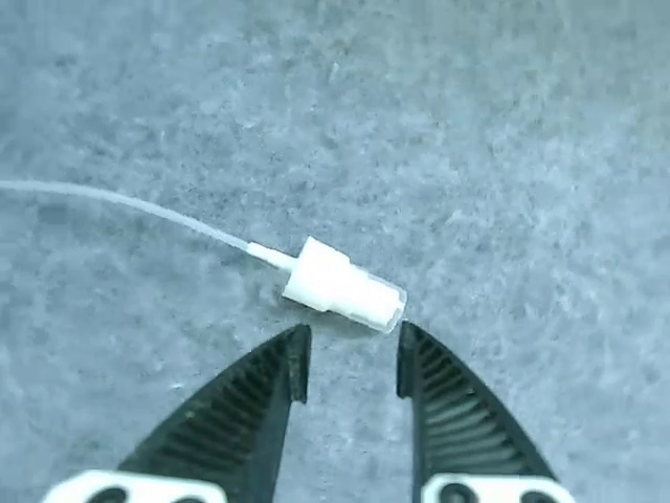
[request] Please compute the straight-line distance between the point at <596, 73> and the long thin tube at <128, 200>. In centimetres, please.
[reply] roughly 18.8cm
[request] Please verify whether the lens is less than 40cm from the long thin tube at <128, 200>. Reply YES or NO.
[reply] YES.
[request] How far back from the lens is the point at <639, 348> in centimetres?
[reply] Its depth is about 18.9cm.
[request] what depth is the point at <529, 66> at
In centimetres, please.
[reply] I'd say 18.7cm.
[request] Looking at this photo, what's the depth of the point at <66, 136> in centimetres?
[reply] It's about 17.1cm away.
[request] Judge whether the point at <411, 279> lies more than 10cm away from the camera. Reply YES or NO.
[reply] YES.
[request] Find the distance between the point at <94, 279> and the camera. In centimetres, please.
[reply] The point at <94, 279> sits about 17.2cm away.
